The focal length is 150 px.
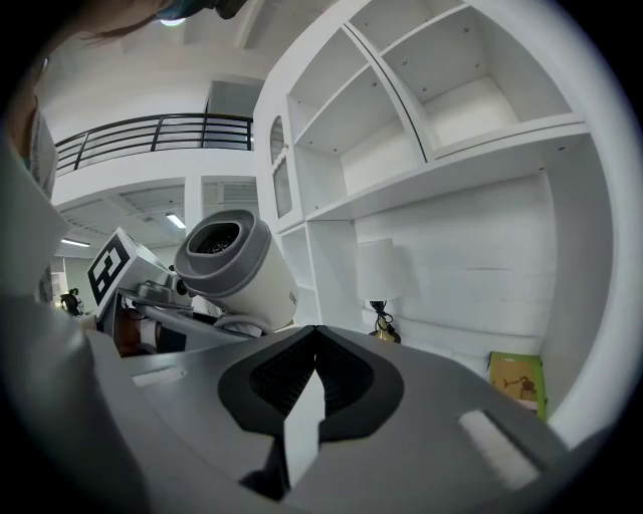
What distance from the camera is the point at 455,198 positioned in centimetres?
34.3

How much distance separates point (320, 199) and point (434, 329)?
634mm

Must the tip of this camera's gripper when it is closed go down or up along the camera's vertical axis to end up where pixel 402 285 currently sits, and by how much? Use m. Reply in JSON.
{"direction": "down", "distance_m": 0.046}

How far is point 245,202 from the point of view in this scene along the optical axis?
299.4 cm

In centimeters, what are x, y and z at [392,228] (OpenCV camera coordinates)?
(26.8, -9.0, 53.5)

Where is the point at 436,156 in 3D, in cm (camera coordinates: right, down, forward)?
(18.9, -15.7, 18.8)

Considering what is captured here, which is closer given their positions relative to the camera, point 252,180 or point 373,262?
point 373,262

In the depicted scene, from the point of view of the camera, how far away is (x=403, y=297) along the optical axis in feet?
1.736

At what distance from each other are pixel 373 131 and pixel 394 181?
40.4 centimetres

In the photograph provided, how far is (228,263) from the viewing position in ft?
0.247

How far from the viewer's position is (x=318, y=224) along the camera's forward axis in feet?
1.853

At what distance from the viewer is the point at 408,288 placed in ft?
1.672

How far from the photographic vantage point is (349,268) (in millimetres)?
643

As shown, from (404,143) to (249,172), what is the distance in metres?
2.184

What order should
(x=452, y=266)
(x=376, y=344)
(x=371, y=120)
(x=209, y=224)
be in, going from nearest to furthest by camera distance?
(x=376, y=344)
(x=209, y=224)
(x=452, y=266)
(x=371, y=120)

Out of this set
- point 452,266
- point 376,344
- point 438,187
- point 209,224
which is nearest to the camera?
point 376,344

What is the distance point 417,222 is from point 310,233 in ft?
1.214

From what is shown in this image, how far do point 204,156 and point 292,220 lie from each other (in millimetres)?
2149

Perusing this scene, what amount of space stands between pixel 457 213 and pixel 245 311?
1.766 feet

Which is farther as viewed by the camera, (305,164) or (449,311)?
(305,164)

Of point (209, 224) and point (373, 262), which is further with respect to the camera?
point (373, 262)

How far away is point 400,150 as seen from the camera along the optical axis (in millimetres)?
431

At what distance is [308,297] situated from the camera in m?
0.810

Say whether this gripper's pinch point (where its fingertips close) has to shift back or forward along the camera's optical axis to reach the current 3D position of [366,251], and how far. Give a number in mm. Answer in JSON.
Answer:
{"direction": "forward", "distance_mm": 334}

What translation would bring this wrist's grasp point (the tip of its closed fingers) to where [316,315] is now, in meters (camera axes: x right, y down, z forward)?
(-0.013, 0.306, 0.721)

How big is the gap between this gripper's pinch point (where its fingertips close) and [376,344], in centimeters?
5.0

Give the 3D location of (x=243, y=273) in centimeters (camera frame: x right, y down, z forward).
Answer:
(-4.4, 1.2, 8.1)
